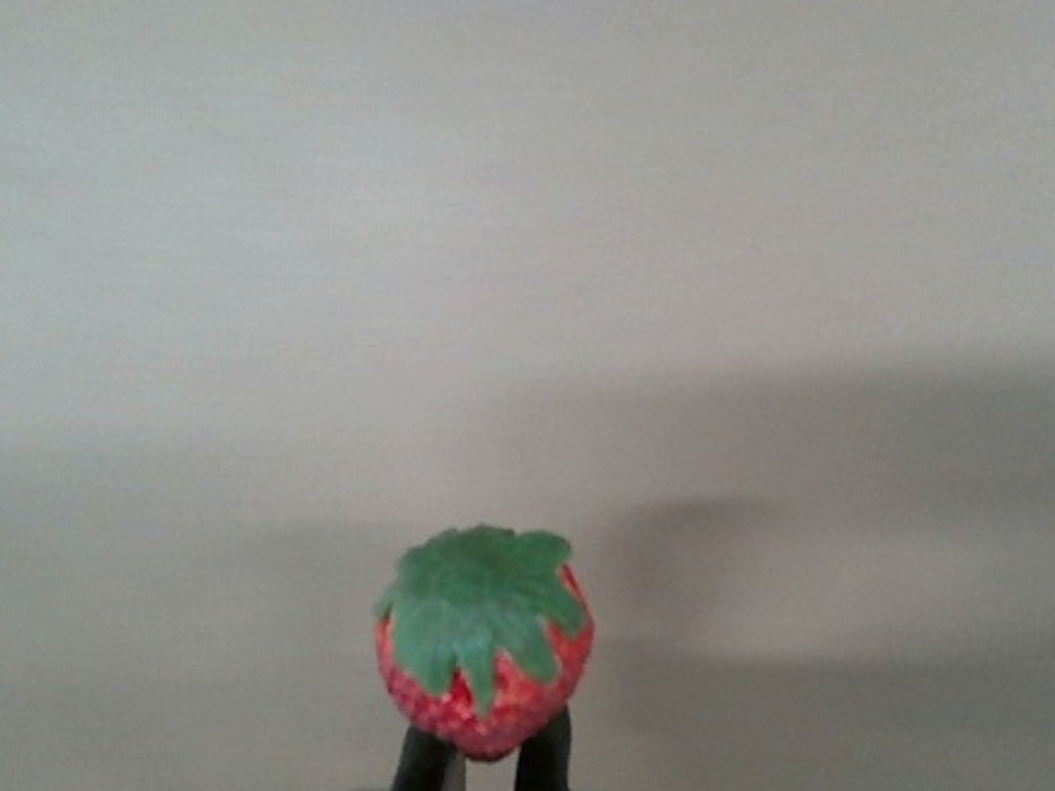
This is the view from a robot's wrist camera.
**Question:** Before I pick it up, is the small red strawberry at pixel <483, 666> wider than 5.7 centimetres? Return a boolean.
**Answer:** False

